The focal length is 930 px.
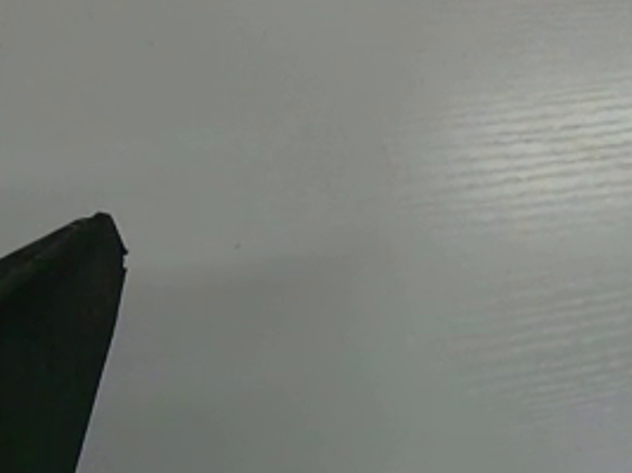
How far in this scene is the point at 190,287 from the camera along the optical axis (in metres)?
0.324

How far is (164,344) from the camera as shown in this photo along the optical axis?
1.065 feet

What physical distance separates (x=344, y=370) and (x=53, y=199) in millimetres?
114

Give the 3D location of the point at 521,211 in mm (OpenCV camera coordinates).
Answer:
(73, -9, 323)

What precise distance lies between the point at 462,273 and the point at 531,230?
0.029 m

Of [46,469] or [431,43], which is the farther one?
[431,43]

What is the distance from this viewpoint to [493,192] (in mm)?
323

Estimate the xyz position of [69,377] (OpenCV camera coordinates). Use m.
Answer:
(-0.034, 0.019, 0.137)

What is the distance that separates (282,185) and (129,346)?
0.242 feet

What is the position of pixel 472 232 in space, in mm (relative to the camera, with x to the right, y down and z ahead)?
(55, -1, 323)

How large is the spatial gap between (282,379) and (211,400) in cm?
2.4

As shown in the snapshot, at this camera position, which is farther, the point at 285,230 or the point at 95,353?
the point at 285,230

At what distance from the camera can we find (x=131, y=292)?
324 mm

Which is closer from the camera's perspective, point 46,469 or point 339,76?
point 46,469

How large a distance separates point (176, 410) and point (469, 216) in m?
0.119

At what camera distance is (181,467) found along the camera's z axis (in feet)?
1.070

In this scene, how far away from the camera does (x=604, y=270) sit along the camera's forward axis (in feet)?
1.062

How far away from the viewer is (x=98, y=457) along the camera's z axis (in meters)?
0.326

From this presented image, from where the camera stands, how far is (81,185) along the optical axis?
1.058 feet

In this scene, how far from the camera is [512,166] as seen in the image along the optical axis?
322mm

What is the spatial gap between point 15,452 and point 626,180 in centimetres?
25.4
